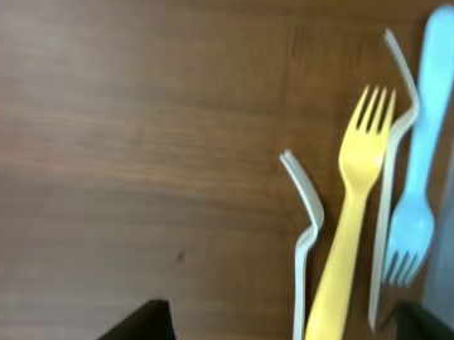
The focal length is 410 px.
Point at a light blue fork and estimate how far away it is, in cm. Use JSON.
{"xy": [447, 27], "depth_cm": 21.8}
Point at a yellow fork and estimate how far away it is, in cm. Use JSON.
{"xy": [363, 147], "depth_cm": 22.6}
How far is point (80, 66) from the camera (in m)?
0.217
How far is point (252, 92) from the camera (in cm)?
22.4
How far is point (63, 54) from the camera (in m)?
0.216
